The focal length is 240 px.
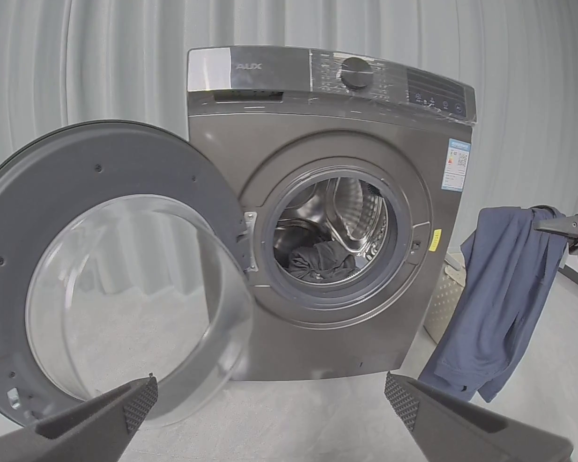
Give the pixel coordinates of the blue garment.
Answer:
(500, 302)

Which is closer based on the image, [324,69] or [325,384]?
[324,69]

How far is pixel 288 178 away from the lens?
0.466m

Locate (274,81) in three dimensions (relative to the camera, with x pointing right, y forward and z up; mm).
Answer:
(-20, 384, 257)

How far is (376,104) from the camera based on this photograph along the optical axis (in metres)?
0.418

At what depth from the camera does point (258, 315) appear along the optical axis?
0.549 m

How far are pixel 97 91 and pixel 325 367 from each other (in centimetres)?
129.9

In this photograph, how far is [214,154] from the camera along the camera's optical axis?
1.390 ft

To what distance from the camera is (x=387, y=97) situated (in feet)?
1.351

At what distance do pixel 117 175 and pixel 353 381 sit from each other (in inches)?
31.76

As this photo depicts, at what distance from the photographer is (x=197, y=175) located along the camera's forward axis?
31.5 centimetres

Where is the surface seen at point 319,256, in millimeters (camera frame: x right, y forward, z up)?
(94, 740, -77)

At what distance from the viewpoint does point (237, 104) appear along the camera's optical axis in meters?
0.397

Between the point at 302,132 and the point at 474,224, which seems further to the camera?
the point at 474,224

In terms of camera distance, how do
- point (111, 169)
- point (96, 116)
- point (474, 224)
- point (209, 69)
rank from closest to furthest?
point (111, 169) < point (209, 69) < point (96, 116) < point (474, 224)

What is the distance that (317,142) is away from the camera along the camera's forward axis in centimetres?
44.7

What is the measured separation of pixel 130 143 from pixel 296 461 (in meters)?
0.708

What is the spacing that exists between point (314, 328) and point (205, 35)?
1054mm

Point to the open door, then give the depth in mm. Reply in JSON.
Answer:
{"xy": [98, 264], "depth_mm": 197}
